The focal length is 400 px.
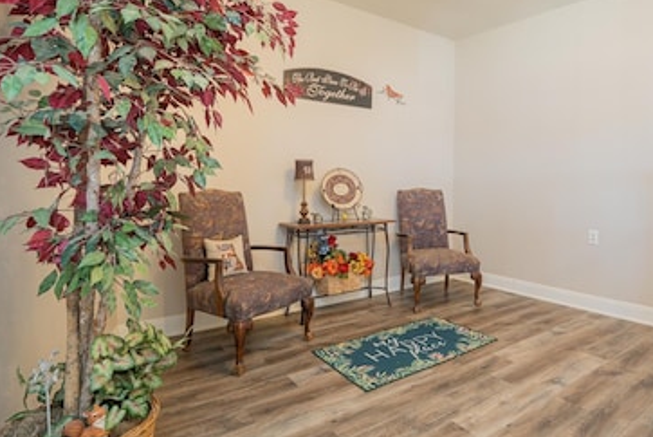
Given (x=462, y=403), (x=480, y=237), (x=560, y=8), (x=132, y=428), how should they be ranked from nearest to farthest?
(x=132, y=428) → (x=462, y=403) → (x=560, y=8) → (x=480, y=237)

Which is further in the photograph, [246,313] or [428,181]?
[428,181]

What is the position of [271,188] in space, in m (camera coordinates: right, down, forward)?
(-0.39, -0.28, 3.46)

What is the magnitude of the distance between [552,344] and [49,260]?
2671mm

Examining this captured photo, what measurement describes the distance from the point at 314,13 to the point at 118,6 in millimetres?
2677

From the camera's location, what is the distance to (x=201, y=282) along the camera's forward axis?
282 cm

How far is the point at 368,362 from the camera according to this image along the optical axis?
2.50m

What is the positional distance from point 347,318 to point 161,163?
7.42 feet

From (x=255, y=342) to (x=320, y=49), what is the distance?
2418mm

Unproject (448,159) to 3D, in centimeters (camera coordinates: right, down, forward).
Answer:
(144, -69, 433)

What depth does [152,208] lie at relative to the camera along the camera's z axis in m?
1.43

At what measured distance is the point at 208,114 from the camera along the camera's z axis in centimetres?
132

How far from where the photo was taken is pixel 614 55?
2.74 meters

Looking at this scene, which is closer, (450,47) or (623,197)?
(623,197)

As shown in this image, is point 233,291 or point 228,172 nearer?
point 233,291

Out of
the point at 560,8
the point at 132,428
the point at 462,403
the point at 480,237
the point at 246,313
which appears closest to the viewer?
the point at 132,428

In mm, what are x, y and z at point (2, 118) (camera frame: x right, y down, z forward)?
(-1142, -396, 1733)

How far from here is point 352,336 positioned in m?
2.92

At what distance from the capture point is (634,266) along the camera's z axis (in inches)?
109

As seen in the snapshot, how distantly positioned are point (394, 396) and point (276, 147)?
7.05 feet

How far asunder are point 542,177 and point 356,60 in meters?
2.10

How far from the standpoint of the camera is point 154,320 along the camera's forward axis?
3153mm

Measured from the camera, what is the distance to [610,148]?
2839 millimetres
